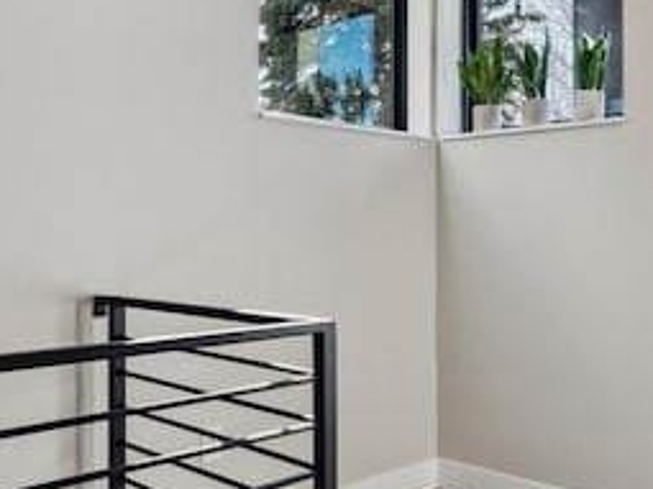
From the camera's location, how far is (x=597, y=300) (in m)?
2.75

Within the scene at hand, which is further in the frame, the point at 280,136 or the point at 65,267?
the point at 280,136

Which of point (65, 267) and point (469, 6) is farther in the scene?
point (469, 6)

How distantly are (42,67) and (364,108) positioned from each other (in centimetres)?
128

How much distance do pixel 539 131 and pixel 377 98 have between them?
0.68 meters

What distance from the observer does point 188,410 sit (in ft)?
8.56

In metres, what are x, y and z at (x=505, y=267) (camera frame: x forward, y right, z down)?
(3.07, 0.69, 0.09)

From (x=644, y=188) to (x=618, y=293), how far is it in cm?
37

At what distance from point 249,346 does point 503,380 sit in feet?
3.30

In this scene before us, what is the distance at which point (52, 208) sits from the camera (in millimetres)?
2322

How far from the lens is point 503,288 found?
307cm

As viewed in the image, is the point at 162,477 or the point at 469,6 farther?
the point at 469,6

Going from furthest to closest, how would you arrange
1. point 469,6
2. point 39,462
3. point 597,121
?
point 469,6 → point 597,121 → point 39,462

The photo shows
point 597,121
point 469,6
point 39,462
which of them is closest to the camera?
point 39,462

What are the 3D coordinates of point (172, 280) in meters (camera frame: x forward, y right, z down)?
(2.56, -0.45, 0.11)

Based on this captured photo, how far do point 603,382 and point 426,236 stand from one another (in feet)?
3.09

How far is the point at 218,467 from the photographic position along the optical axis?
8.66 ft

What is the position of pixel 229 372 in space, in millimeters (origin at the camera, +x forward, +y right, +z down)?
(2679, -297, 408)

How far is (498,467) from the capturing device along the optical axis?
3.08 m

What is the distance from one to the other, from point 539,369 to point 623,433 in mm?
398

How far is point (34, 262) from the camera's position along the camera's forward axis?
2.29m

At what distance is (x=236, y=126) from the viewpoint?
106 inches

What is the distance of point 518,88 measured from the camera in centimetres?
311
